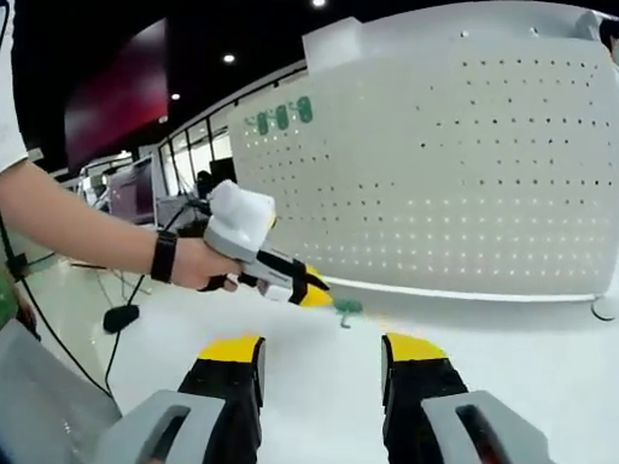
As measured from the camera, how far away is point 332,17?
7.669ft

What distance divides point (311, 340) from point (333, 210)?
0.695ft

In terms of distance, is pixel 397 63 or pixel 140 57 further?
pixel 140 57

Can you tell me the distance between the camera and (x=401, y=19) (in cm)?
197.3

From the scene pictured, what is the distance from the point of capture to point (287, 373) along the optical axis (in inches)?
10.82

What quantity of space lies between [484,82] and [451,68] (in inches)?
1.83

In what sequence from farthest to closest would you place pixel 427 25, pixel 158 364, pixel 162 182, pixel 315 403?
pixel 162 182 > pixel 427 25 > pixel 158 364 > pixel 315 403

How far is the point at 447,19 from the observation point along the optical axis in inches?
66.54

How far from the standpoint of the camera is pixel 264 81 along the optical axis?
3.765 meters

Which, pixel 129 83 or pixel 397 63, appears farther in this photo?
pixel 129 83

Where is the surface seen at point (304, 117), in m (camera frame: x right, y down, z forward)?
(-0.010, -0.189, 0.392)

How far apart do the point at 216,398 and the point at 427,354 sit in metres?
0.075

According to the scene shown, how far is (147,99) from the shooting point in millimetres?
541

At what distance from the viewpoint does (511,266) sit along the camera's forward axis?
27.4cm

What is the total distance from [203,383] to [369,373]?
237 millimetres

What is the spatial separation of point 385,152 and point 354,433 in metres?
0.345

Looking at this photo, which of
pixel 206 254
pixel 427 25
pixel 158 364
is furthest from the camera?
pixel 427 25

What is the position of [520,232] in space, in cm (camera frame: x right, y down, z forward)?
(27.9, 0.4, 25.3)

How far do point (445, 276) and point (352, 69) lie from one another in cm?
34.0

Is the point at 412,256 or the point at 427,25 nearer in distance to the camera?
the point at 412,256

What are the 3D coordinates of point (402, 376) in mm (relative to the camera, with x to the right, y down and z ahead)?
(30, 49, 72)

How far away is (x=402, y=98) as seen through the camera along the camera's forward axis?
0.292 m

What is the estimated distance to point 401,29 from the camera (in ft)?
6.641
